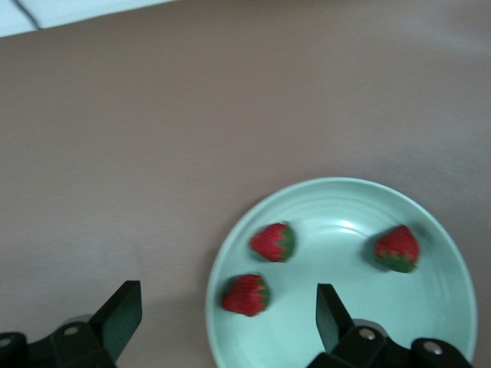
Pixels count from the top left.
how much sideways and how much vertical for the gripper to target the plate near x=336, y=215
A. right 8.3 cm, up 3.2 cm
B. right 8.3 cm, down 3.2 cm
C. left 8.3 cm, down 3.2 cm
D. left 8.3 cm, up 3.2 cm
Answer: A
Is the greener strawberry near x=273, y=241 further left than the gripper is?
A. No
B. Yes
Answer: A
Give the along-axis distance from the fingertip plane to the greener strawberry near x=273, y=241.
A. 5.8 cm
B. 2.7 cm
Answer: A
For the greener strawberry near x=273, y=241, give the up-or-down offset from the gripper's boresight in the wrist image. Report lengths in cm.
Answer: up 1.7 cm
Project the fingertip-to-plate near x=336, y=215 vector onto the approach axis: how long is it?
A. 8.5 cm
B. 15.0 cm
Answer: A
